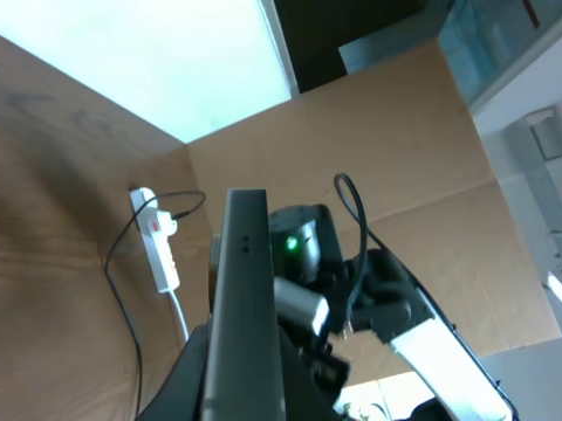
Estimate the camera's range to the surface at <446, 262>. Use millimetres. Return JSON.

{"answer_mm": 1005}

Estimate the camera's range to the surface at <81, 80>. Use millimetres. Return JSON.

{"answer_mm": 673}

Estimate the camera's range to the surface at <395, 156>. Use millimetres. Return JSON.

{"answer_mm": 1040}

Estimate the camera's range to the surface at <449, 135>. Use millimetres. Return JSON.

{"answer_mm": 1023}

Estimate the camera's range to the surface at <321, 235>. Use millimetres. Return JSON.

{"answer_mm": 351}

